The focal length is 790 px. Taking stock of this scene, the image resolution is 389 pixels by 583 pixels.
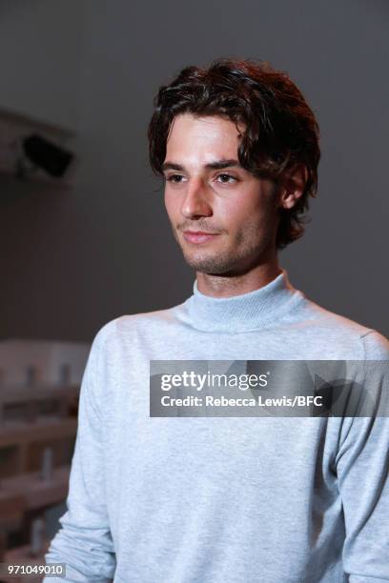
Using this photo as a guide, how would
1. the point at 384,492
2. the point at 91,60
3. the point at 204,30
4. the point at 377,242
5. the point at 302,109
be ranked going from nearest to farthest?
the point at 384,492 < the point at 302,109 < the point at 377,242 < the point at 204,30 < the point at 91,60

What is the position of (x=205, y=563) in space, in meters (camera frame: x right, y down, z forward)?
(0.01, 0.33, 0.95)

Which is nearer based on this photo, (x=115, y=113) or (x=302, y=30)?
(x=302, y=30)

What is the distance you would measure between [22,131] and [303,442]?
1.54 metres

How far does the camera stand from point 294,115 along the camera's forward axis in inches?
41.5

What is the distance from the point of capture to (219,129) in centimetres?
98

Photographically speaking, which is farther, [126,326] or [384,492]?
[126,326]

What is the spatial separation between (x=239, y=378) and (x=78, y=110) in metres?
1.34

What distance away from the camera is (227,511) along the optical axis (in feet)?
3.09

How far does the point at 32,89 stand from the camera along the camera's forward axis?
212 centimetres

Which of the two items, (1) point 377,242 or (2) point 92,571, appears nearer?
(2) point 92,571

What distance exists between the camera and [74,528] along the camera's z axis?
1.08 meters

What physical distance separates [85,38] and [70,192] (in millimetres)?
406

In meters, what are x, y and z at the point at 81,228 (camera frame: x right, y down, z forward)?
(-0.31, -0.17, 2.15)

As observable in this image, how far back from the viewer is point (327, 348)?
950 millimetres

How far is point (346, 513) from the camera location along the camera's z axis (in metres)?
0.91

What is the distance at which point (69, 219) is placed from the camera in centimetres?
216

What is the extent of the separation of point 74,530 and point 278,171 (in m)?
0.56

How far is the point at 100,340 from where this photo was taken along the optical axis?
3.64 ft

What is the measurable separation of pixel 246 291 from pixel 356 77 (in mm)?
649

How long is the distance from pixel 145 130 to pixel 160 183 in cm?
17

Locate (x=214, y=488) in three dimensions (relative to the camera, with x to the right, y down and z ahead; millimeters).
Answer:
(25, 236, 948)

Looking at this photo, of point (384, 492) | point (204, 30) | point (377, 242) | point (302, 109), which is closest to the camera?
point (384, 492)
